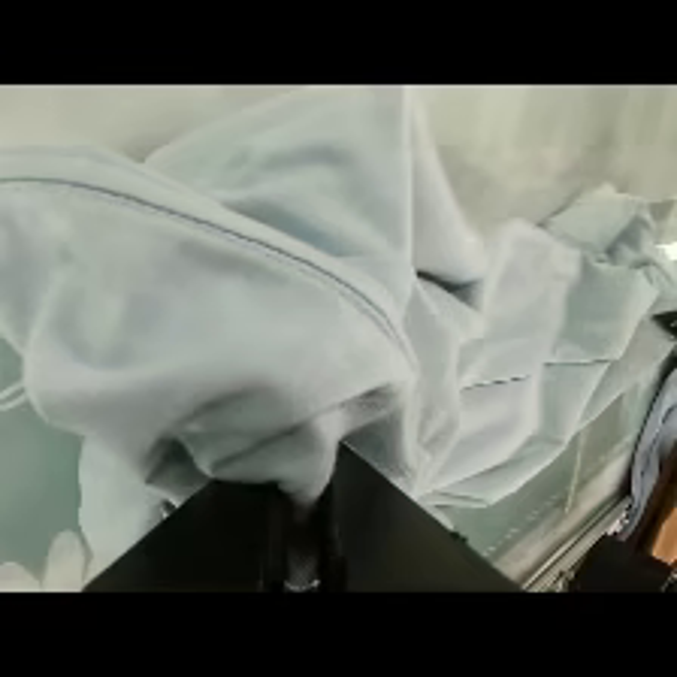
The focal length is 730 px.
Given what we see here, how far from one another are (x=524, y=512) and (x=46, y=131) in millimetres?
463

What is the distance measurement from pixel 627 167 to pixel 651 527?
0.456 meters

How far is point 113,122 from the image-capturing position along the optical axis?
18.8 cm

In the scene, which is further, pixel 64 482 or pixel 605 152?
pixel 605 152

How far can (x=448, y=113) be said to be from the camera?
29.3 cm

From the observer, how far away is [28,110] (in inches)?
6.73

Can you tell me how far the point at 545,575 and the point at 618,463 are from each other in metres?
0.140

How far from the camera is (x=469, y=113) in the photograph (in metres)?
0.304

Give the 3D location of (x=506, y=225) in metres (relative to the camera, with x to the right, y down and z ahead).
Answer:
(0.093, -0.061, 0.356)

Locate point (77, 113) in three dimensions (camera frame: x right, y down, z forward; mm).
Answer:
(-59, -59, 180)

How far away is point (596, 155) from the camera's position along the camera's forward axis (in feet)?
1.348

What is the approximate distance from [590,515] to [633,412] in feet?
0.341

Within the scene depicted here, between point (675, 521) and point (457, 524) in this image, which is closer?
point (457, 524)

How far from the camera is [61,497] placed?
0.225 meters

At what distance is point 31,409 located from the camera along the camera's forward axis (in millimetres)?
206

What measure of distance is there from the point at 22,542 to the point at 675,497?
71.8 cm

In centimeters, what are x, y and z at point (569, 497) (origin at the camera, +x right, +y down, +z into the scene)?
(21.4, 12.4, 61.2)

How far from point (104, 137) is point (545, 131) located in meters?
0.244

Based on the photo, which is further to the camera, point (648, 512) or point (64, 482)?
point (648, 512)

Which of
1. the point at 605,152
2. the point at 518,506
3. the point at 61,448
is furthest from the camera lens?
the point at 518,506

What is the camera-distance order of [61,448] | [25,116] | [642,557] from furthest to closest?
1. [642,557]
2. [61,448]
3. [25,116]

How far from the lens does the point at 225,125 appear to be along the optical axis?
0.209 metres

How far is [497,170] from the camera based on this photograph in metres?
0.338
